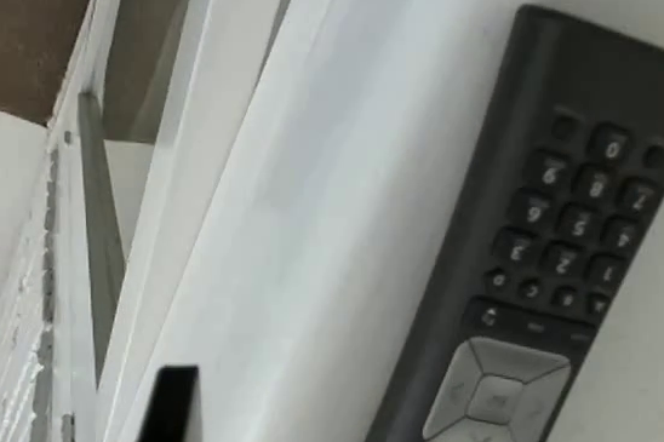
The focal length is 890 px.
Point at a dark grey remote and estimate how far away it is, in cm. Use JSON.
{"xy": [601, 101], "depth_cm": 20.4}
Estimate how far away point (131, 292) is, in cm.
40.6
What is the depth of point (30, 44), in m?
1.38
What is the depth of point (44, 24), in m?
1.37
